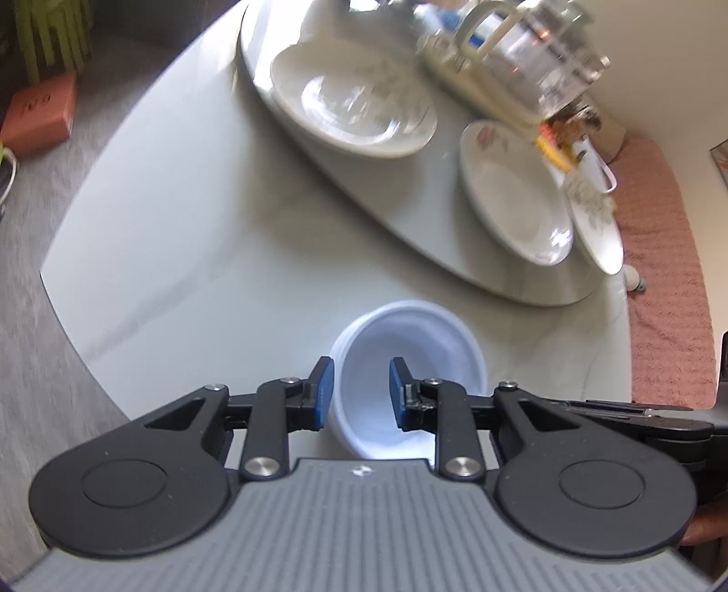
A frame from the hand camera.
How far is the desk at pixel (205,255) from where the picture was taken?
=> 24.4 centimeters
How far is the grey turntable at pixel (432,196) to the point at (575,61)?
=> 27.7 centimeters
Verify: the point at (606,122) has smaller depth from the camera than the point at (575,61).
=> no
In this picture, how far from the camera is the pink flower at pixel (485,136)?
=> 37.6 centimeters
